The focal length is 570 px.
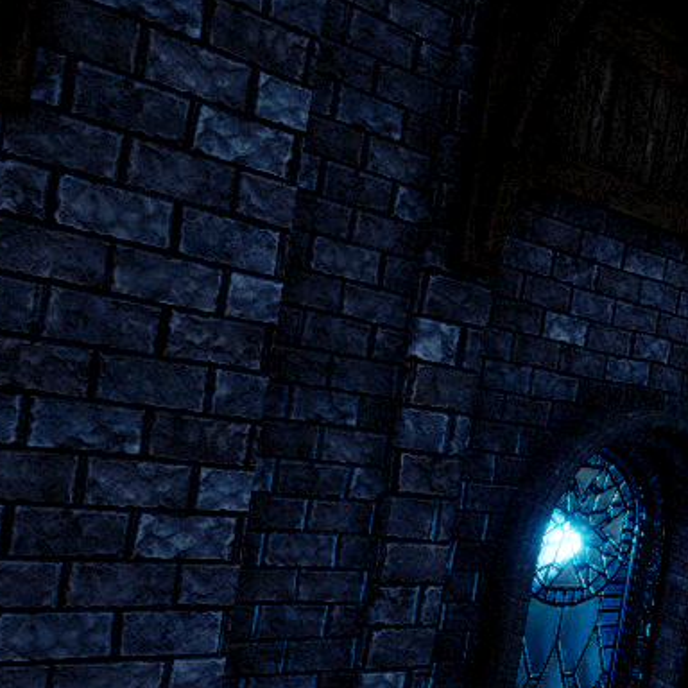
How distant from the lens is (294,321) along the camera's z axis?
9.69 feet

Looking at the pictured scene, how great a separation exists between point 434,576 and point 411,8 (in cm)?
301

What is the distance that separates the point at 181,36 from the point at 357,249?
1.13 m

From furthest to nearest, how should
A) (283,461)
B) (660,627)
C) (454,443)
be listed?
1. (660,627)
2. (454,443)
3. (283,461)

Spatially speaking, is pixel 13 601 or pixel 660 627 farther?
pixel 660 627

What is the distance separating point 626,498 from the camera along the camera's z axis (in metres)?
4.00

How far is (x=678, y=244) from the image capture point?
3687 mm

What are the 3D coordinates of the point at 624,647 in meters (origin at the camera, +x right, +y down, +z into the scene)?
(2.21, 2.39, 3.96)

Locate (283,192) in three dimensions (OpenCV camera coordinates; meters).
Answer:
(-0.21, -0.58, 2.45)

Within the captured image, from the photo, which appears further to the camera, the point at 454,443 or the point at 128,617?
the point at 454,443

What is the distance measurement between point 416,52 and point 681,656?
427 centimetres

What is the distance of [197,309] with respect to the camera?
2.34 meters

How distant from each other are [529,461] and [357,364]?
1244 millimetres

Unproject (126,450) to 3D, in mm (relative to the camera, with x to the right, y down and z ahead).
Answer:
(-787, 415, 2250)

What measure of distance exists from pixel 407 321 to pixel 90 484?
5.52ft

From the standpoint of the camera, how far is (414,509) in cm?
302

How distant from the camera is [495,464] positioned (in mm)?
3247

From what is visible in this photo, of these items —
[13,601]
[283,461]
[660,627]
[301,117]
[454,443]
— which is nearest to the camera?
[13,601]

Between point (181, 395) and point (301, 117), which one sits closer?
point (181, 395)

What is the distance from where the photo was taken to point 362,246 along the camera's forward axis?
10.1 ft

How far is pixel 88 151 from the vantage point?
2268mm

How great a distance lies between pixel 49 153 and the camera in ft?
7.33

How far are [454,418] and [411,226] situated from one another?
1.06 m
